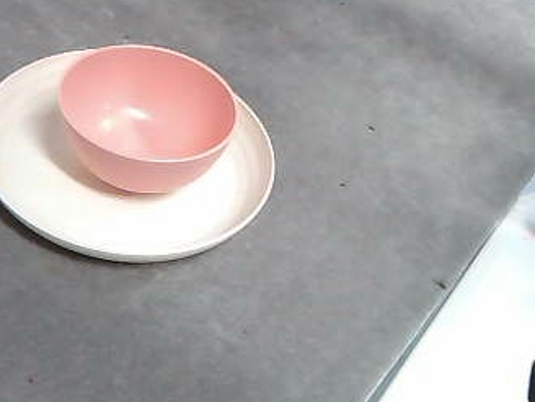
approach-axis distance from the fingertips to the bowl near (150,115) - 17.0 in
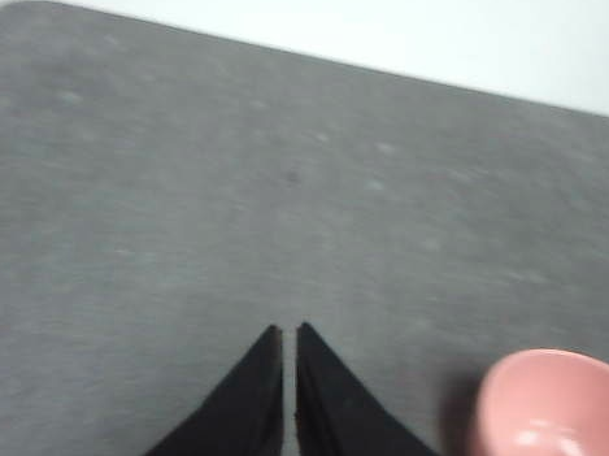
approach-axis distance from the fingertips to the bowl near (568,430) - 6.5 in
